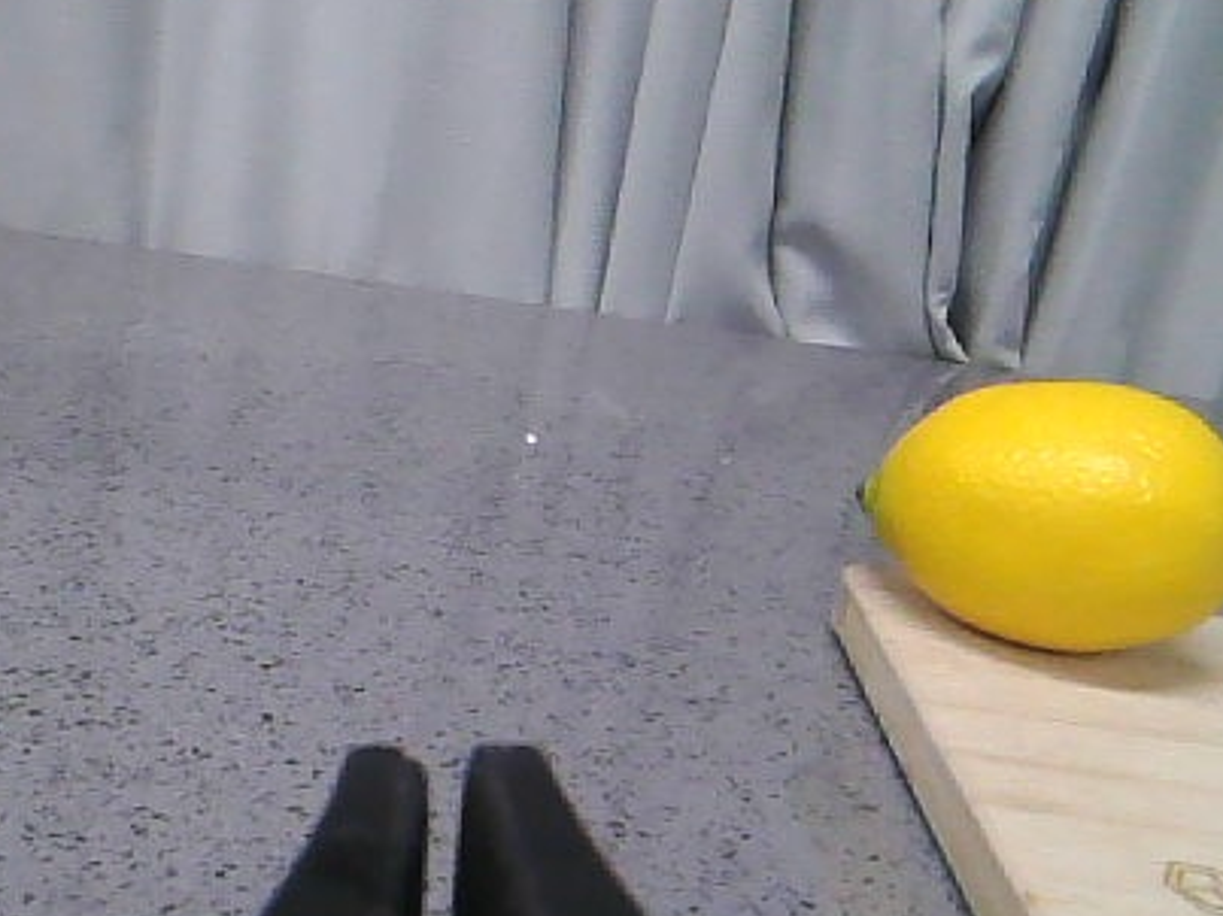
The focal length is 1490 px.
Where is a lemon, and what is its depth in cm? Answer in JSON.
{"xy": [1066, 514], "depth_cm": 34.3}
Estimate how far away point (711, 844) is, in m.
0.30
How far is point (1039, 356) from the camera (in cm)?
72.9
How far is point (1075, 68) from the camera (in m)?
0.67
